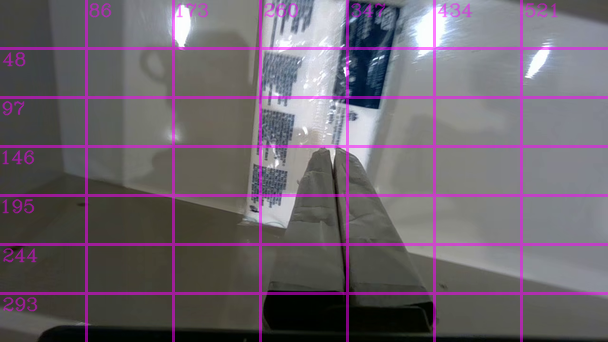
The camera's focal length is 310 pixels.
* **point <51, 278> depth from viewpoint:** 20.8 cm
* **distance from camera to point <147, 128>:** 31.5 cm
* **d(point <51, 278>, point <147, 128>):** 16.0 cm
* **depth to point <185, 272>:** 24.2 cm
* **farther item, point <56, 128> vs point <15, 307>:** point <56, 128>
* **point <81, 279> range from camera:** 21.2 cm
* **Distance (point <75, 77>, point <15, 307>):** 21.6 cm
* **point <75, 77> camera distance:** 30.0 cm
